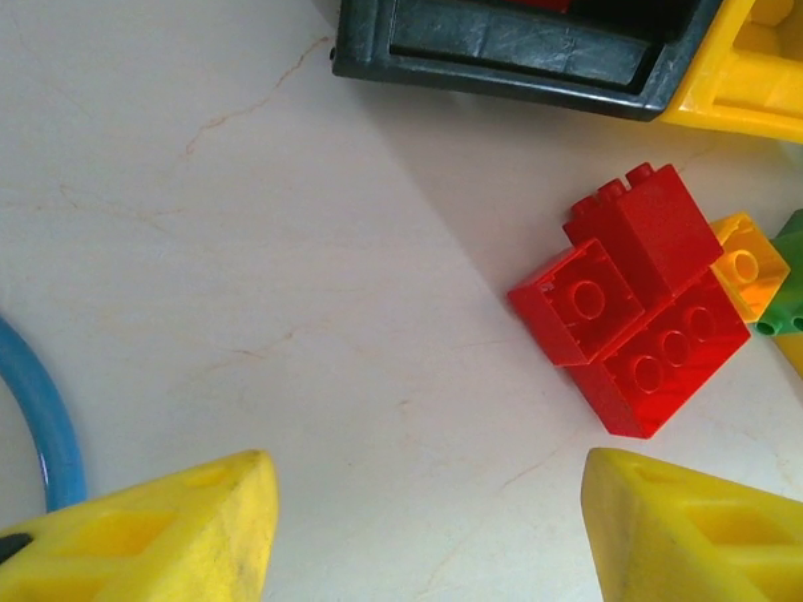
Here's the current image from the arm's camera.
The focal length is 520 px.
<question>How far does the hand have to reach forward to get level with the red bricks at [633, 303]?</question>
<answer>Close to 88 millimetres.</answer>
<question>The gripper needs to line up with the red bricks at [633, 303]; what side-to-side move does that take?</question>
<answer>70 millimetres right to line up with the red bricks at [633, 303].</answer>
